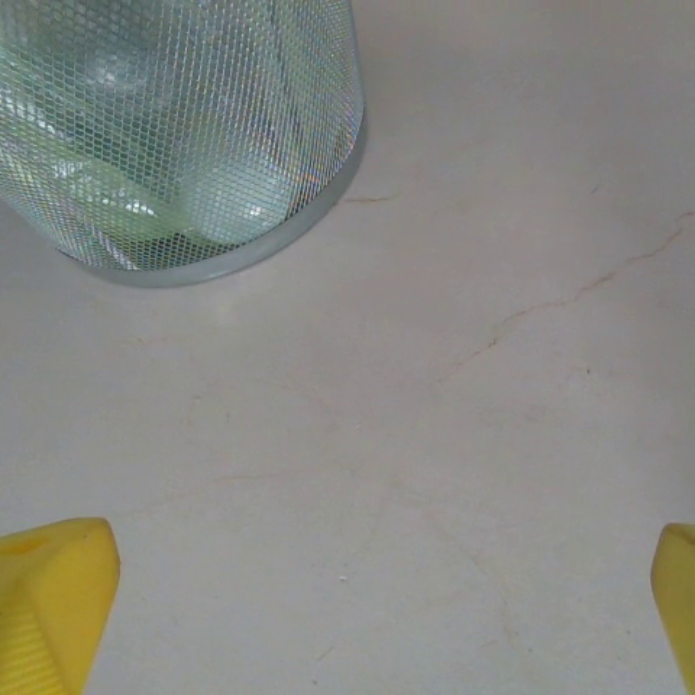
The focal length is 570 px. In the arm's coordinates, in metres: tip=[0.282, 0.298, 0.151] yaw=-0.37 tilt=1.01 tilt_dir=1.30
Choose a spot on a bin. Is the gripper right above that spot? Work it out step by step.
Bin: at (165, 131)
Where the gripper would land: (439, 624)
Offset right in the picture ≈ -0.101 m
Offset up in the picture ≈ 0.180 m
Picture right, in the arm's axes = (cos(yaw), sin(yaw)) = (cos(-0.37), sin(-0.37)) = (0.932, -0.362)
Picture up, in the arm's axes = (-sin(yaw), cos(yaw)) = (0.362, 0.932)
Move = offset right × picture right + offset up × picture up = -0.101 × (0.932, -0.362) + 0.180 × (0.362, 0.932) = (-0.029, 0.204) m
Target = tip + move = (0.282, 0.298) + (-0.029, 0.204) = (0.253, 0.502) m
Distance to move = √((-0.029)² + 0.204²) = 0.206 m
Lined up (within 0.02 m)? 0.206 ≥ 0.02, so no
